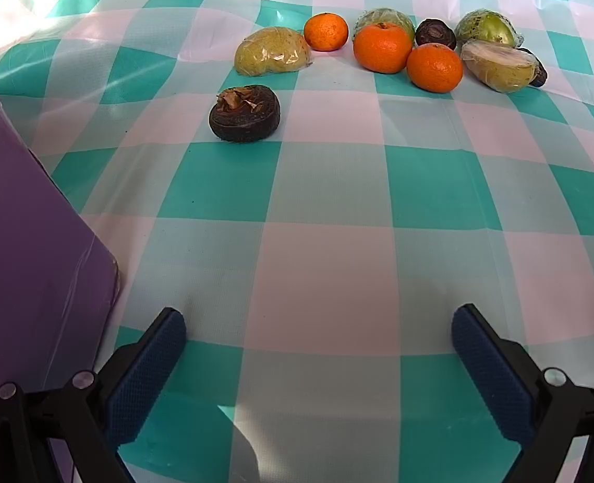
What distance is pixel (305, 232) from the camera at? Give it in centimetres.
~14.1 cm.
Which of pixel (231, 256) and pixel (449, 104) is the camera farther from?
Pixel (449, 104).
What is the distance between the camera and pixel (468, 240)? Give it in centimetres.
~13.2 cm.
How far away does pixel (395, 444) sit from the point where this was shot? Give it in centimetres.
~9.1 cm.
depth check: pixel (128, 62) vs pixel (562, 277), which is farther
Pixel (128, 62).
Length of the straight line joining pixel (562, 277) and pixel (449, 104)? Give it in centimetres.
~13.9 cm.
